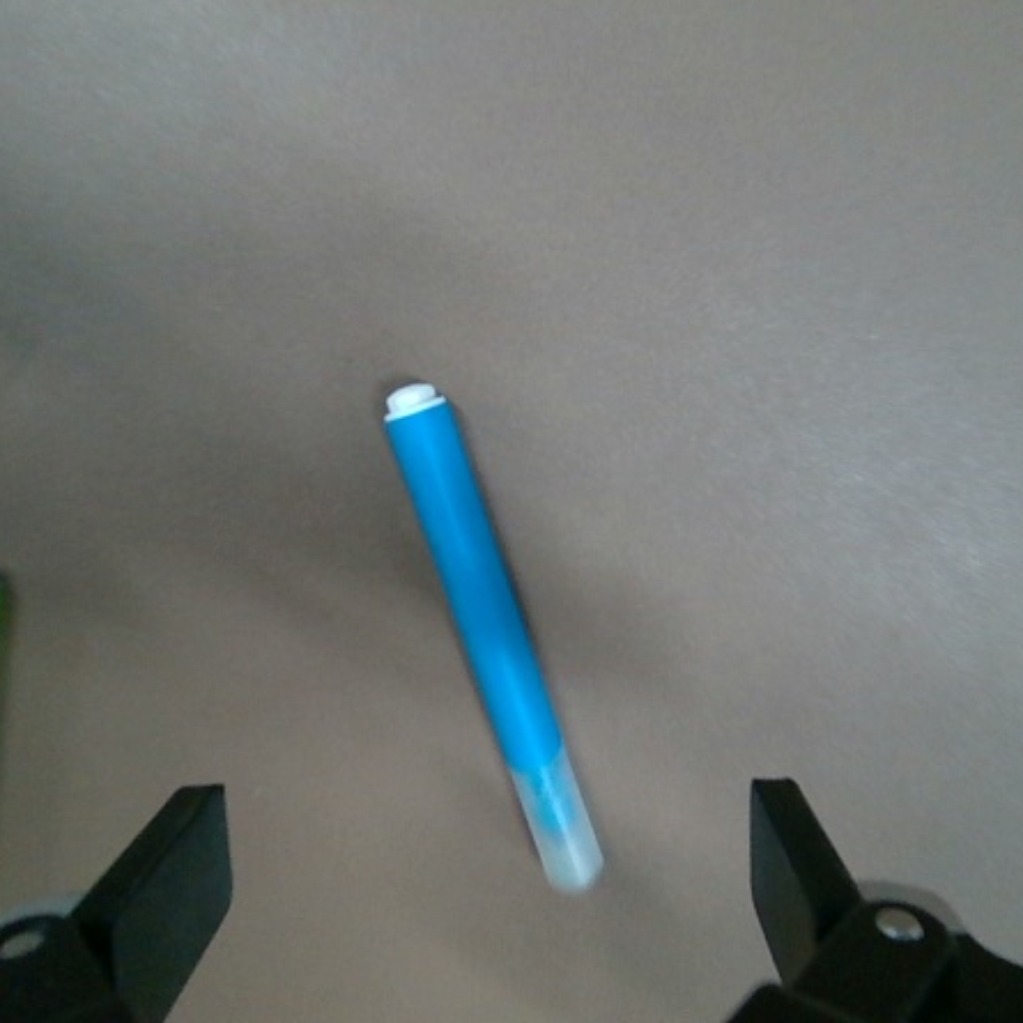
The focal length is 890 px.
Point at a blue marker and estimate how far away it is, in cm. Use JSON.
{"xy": [486, 610], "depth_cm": 21.4}
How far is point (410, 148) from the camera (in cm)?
21.0
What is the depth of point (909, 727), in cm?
23.2
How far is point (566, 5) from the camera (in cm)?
20.6
